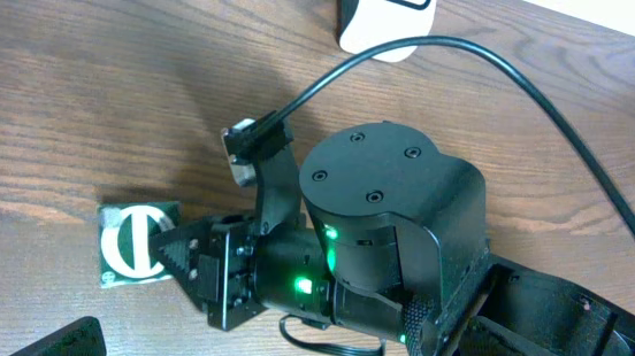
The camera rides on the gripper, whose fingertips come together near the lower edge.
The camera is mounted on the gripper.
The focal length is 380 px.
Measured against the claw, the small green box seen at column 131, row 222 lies left.
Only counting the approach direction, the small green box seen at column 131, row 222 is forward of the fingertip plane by 18.4 centimetres.
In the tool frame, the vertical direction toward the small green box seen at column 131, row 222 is down.
